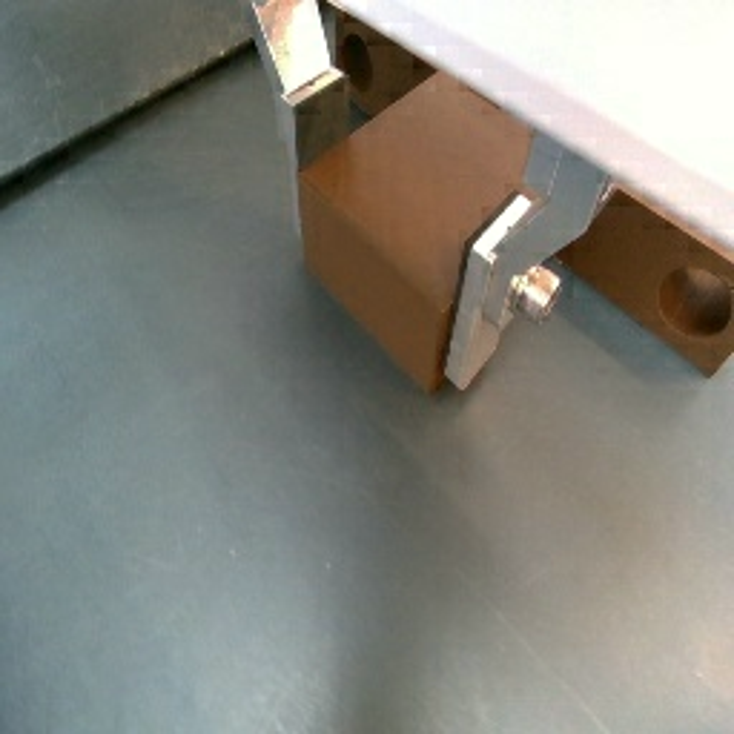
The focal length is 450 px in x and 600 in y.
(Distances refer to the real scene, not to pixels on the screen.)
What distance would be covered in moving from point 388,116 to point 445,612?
0.134 m

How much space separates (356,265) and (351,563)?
73 mm

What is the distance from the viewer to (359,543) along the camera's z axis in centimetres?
11.9

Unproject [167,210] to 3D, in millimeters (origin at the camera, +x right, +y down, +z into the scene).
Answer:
(-76, -48, 179)

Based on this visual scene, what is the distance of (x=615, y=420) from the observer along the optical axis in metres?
0.137

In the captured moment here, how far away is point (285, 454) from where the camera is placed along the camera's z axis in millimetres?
131

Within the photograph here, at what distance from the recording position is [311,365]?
14.5cm

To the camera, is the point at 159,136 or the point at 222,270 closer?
the point at 222,270

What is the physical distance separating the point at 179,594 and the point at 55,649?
2.9 cm

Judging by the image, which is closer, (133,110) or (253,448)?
(253,448)

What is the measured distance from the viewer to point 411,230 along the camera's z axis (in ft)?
0.472

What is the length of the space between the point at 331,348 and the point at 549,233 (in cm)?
7.1

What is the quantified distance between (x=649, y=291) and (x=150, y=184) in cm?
19.7

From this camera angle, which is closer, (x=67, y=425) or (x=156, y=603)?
(x=156, y=603)

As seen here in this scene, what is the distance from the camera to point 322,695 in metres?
0.103

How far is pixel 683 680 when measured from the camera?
0.105 m

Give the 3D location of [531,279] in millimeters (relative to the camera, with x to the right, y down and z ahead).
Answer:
(44, -17, 114)

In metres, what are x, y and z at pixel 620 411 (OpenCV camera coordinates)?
(0.082, 0.010, 0.139)

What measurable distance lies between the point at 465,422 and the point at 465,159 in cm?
7.4

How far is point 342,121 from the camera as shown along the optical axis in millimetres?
161

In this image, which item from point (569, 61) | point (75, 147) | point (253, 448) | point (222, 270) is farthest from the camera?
point (75, 147)

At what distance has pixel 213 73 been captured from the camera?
0.227m

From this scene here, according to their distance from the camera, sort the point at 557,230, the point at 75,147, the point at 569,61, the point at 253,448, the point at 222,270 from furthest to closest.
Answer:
the point at 75,147 → the point at 222,270 → the point at 253,448 → the point at 557,230 → the point at 569,61
